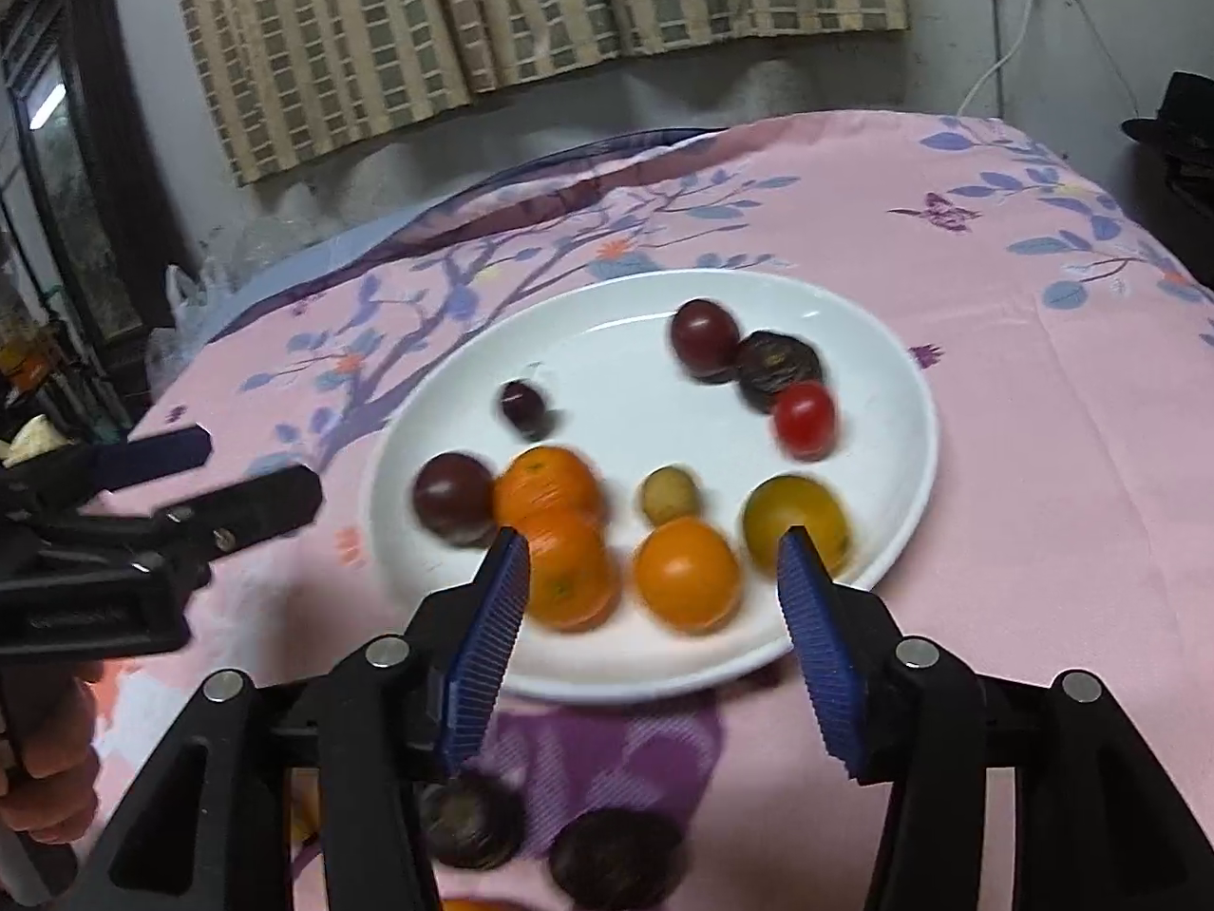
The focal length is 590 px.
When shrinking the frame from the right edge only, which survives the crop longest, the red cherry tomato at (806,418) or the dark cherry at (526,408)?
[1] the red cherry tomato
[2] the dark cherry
[2] the dark cherry
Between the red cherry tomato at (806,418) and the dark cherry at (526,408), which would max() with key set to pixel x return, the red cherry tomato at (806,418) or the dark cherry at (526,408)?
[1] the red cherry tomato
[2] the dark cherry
[1] the red cherry tomato
